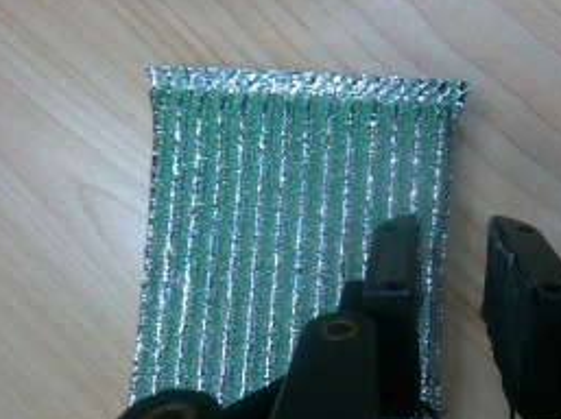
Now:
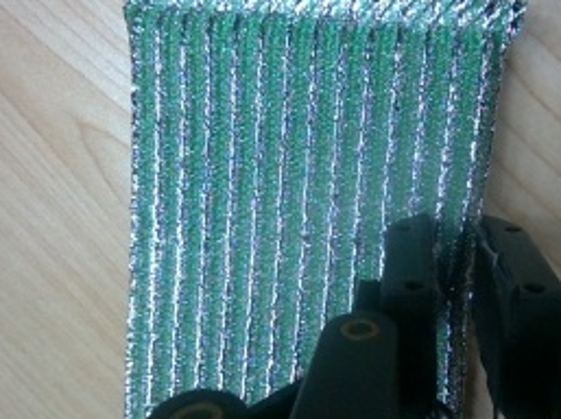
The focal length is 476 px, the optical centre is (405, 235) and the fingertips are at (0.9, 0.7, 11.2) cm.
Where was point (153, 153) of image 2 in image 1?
[169, 205]
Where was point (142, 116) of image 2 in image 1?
[161, 175]
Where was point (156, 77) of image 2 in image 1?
[174, 143]
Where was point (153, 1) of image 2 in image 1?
[175, 86]
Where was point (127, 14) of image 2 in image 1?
[153, 96]
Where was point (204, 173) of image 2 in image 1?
[211, 220]
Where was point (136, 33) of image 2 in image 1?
[160, 110]
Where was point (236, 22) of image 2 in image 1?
[244, 101]
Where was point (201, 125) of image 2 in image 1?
[212, 180]
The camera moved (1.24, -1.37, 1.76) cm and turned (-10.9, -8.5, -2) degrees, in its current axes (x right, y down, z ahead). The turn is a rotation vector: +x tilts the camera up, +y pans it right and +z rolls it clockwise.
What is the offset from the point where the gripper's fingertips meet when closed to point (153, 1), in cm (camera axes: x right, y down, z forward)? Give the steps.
In image 1: (175, 86)
Lens distortion: small
With the camera's turn undone = (175, 86) rotated by (10.9, 8.5, 2) degrees = (249, -16)
Shift in x = 249 - 153 = 96 px
Pixels from centre = 249 - 405 = -156 px
Depth = (focal length · move right - pixels from centre · move ahead) / shift = (476 · 1.24 - (-156) · 1.76) / 96 = (590.24 - (-274.56)) / 96 = 864.8 / 96 = 9.0 cm
Right of the camera = (x - centre x) · depth / focal length = (153 - 405) · 9.0 / 476 = -4.8 cm
Down from the camera = (y - centre y) · depth / focal length = (1 - 235) · 9.0 / 476 = -4.4 cm
From the fingertips = (right, down, depth) - fingertips = (-4.8, -4.4, 9.0) - (0.9, 0.7, 11.2) = (-5.7, -5.1, -2.2) cm
Between the fingers? no
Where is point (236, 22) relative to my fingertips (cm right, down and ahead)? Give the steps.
In image 1: (244, 101)
Lens distortion: small
With the camera's turn undone = (244, 101) rotated by (10.9, 8.5, 2) degrees = (317, -1)
Shift in x = 317 - 236 = 81 px
Pixels from centre = 317 - 405 = -88 px
Depth = (focal length · move right - pixels from centre · move ahead) / shift = (476 · 1.24 - (-88) · 1.76) / 81 = (590.24 - (-154.88)) / 81 = 745.12 / 81 = 9.2 cm
Right of the camera = (x - centre x) · depth / focal length = (236 - 405) · 9.2 / 476 = -3.3 cm
Down from the camera = (y - centre y) · depth / focal length = (22 - 235) · 9.2 / 476 = -4.1 cm
From the fingertips = (right, down, depth) - fingertips = (-3.3, -4.1, 9.2) - (0.9, 0.7, 11.2) = (-4.2, -4.8, -2.0) cm
Between the fingers? no
